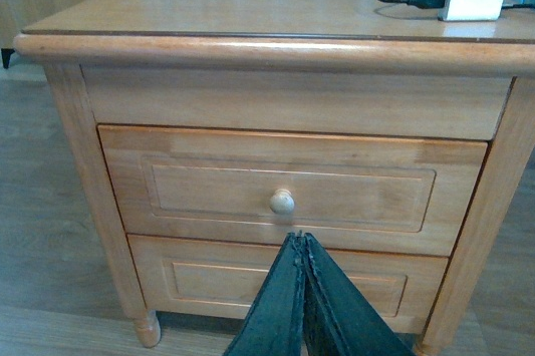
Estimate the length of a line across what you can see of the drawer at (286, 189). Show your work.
Actual size ≈ 36.1 cm
Edges: (113, 181), (469, 199)
Apparent size = √((469 - 113)² + (199 - 181)²) = 356 px
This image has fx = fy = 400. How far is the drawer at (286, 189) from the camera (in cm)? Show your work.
Distance from the camera = focal length · actual size / apparent size = 400 · 36.1 / 356 = 40.6 cm
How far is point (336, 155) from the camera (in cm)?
37.4
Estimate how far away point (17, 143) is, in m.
1.126
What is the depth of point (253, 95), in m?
0.350
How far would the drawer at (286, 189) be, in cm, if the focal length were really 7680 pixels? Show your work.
Distance from the camera = focal length · actual size / apparent size = 7680 · 36.1 / 356 = 778.8 cm
